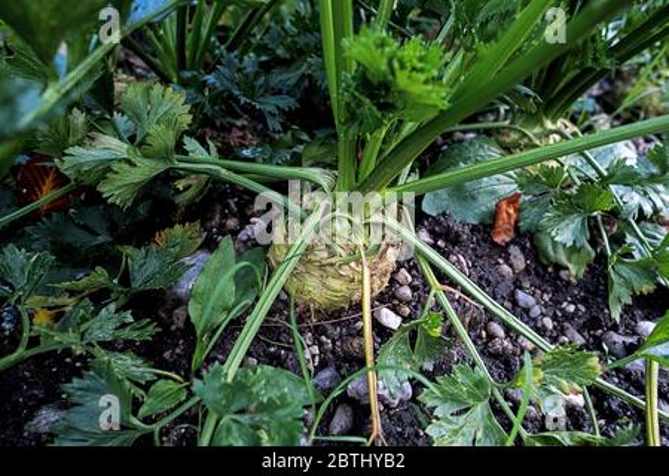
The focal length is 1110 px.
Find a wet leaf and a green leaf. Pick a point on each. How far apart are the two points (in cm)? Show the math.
Wet leaf: at (506, 219), depth ≈ 97.0 cm
Green leaf: at (254, 405), depth ≈ 70.9 cm
Offset across the image ≈ 23.6 cm
Depth offset = 97.0 - 70.9 = 26.1 cm
Straight-line distance = √(offset across the image² + depth offset²) = √(23.6² + 26.1²) = 35.2 cm
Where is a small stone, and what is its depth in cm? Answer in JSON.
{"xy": [191, 274], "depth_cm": 88.5}
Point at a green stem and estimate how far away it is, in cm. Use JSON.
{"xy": [265, 308], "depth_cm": 77.5}
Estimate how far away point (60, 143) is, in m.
0.830
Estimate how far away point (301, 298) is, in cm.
85.6
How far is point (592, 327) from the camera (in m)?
0.930
